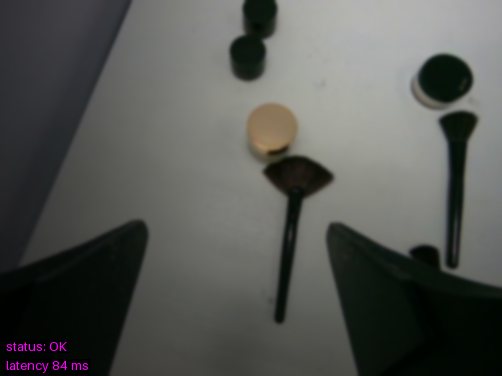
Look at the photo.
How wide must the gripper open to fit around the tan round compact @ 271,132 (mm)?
52
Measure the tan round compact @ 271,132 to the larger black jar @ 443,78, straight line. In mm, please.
224
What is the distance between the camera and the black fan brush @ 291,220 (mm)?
343
